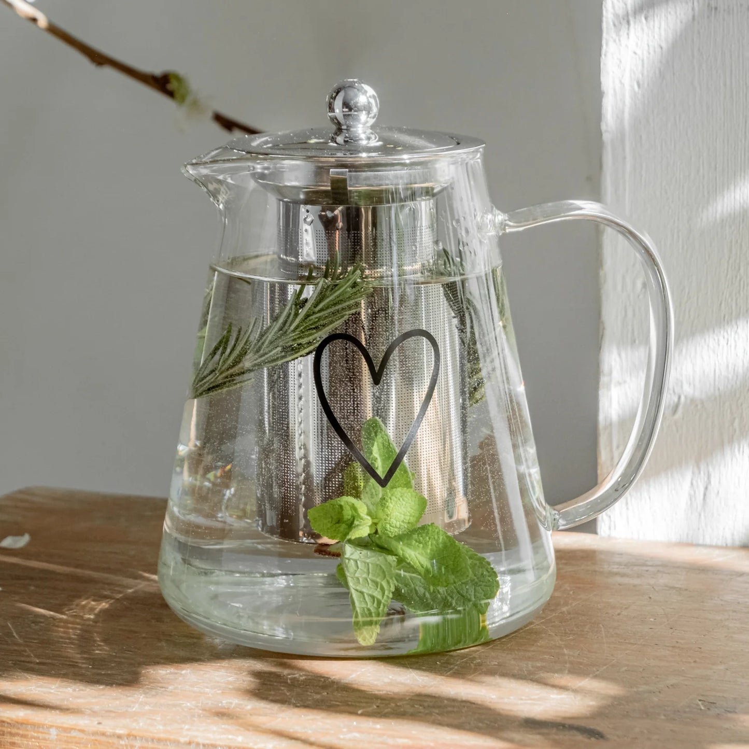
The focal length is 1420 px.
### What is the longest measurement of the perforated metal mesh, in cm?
10.8 cm

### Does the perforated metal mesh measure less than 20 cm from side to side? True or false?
true

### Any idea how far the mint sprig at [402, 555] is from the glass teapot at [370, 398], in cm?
5.1 cm

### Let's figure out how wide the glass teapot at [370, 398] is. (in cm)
18.2 cm

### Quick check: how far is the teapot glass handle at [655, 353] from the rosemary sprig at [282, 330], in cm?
13.2 cm

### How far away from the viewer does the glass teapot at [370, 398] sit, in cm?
45.4 cm

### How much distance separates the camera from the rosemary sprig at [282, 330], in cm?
45.6 cm

